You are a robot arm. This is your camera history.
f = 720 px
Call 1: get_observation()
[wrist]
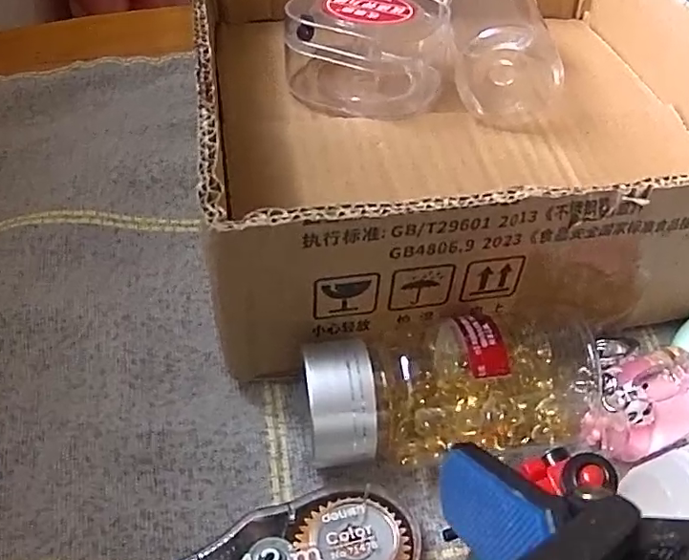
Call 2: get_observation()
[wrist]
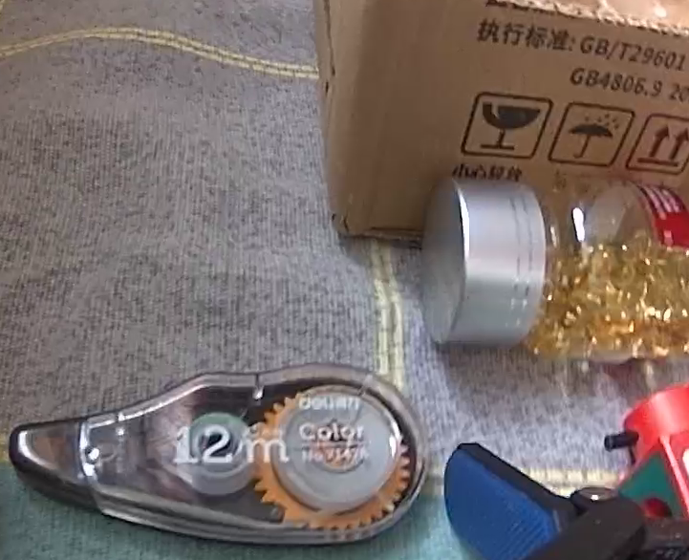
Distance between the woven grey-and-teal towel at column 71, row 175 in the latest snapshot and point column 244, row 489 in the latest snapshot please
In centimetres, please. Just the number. 11.0
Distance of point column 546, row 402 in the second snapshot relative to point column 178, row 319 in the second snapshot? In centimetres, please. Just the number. 9.5
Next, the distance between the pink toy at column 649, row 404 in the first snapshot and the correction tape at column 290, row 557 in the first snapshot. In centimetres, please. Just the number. 12.6
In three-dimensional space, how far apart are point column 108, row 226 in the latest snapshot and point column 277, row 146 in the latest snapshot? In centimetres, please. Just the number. 6.0
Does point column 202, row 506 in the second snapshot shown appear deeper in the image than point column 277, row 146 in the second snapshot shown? no
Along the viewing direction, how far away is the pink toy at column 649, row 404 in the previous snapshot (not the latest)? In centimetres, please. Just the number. 22.2
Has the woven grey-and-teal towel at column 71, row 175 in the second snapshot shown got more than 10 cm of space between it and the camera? yes
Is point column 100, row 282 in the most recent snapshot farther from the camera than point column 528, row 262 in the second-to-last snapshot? no
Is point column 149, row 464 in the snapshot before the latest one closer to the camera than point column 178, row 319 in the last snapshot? no
